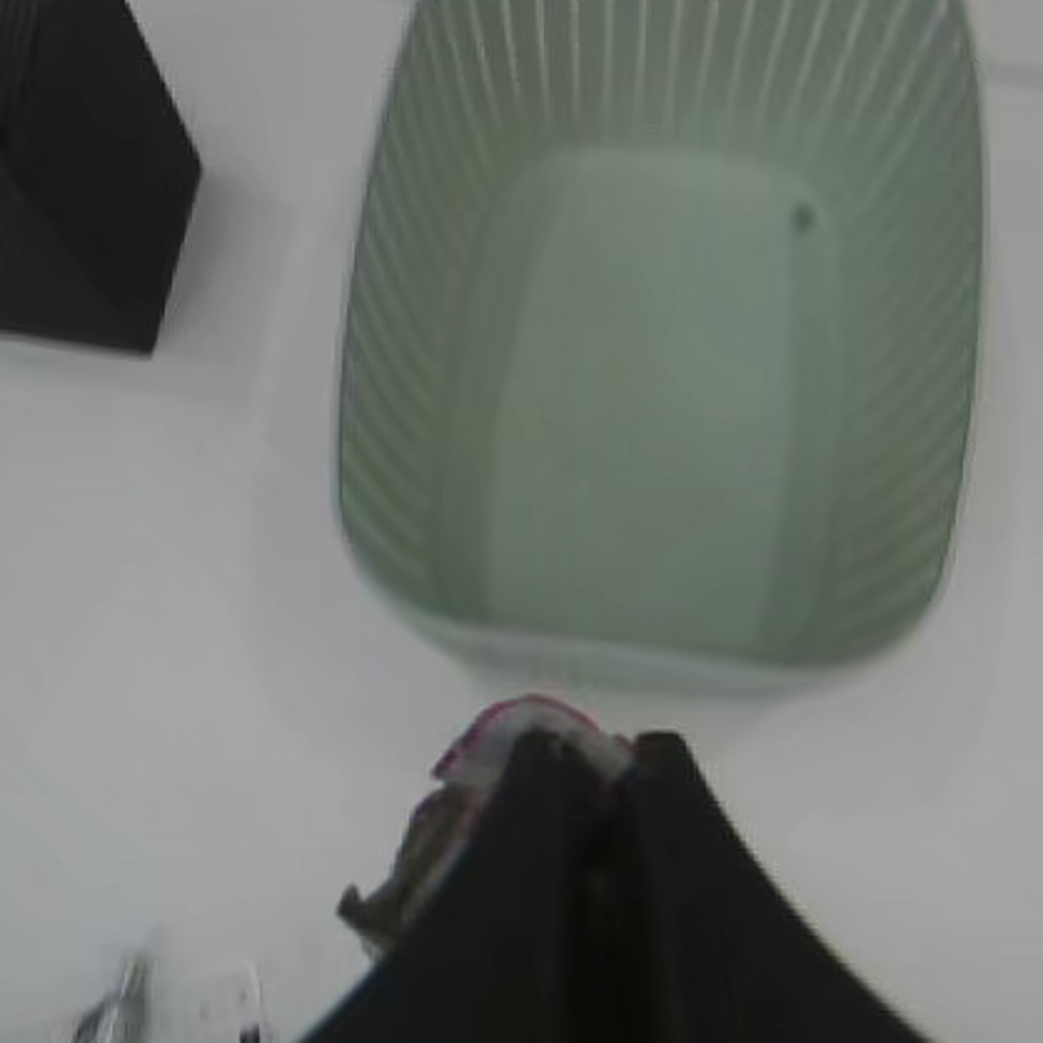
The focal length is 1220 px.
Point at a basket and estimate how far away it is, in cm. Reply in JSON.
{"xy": [657, 388], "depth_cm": 39.6}
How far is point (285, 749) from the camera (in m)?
0.358
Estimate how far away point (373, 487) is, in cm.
31.3
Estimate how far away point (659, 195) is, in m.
0.416
